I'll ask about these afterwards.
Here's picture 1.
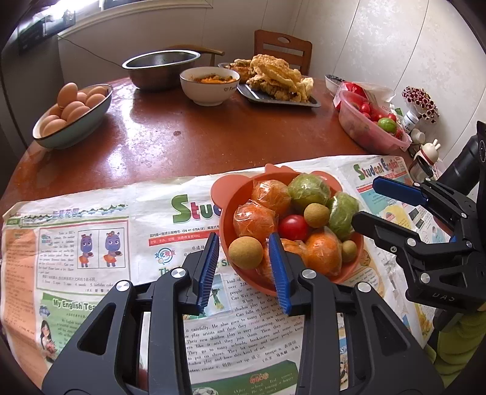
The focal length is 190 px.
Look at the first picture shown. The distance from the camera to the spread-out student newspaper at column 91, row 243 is 14.0 centimetres.
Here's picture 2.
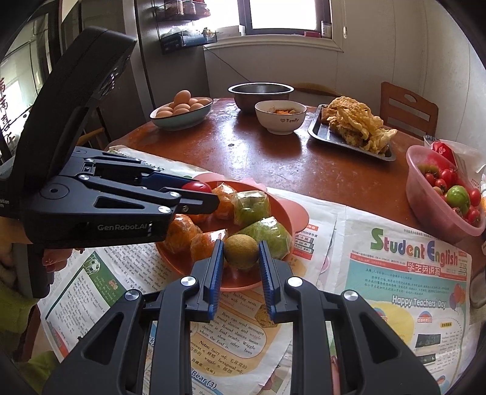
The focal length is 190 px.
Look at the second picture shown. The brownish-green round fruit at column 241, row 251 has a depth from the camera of 11.0 centimetres.
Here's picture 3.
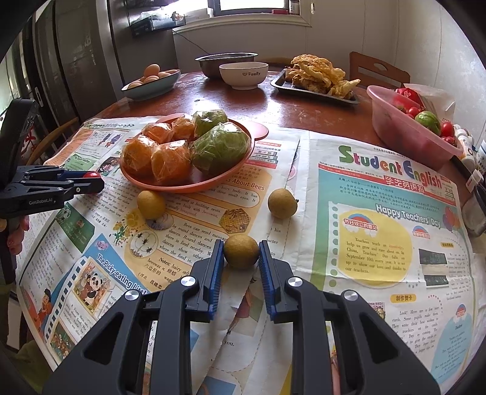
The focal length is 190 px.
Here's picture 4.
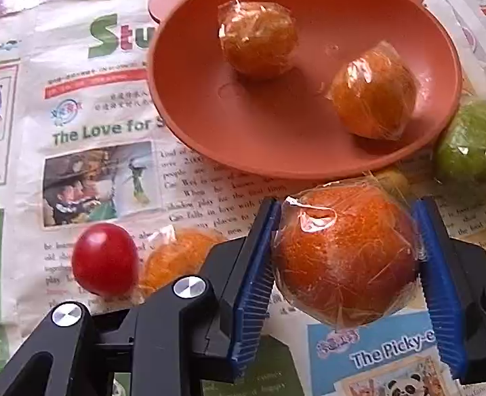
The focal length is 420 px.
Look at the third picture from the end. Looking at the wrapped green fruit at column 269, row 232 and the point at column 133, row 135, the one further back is the point at column 133, row 135.
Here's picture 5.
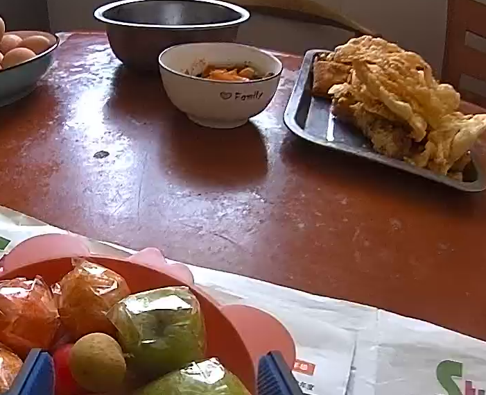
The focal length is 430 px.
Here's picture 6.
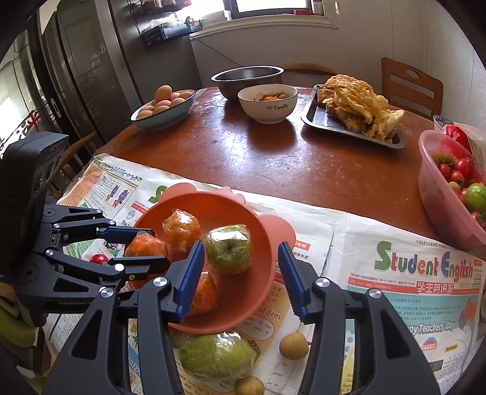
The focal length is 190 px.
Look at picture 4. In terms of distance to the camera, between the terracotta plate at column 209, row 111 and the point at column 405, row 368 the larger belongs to the terracotta plate at column 209, row 111.
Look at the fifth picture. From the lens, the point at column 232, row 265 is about 25.9 centimetres away.
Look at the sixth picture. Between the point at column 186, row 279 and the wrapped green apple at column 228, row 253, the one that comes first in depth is the point at column 186, row 279.
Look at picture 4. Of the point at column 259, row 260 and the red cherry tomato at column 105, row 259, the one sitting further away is the red cherry tomato at column 105, row 259.
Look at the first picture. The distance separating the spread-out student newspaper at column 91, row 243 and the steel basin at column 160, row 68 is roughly 32.8 centimetres.
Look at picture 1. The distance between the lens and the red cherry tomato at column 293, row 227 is 16.4 centimetres.
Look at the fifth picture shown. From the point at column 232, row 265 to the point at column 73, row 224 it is 11.0 centimetres.
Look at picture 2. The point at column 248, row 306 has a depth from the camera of 15.3 centimetres.
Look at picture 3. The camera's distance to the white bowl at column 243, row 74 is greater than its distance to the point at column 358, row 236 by 19.1 centimetres.
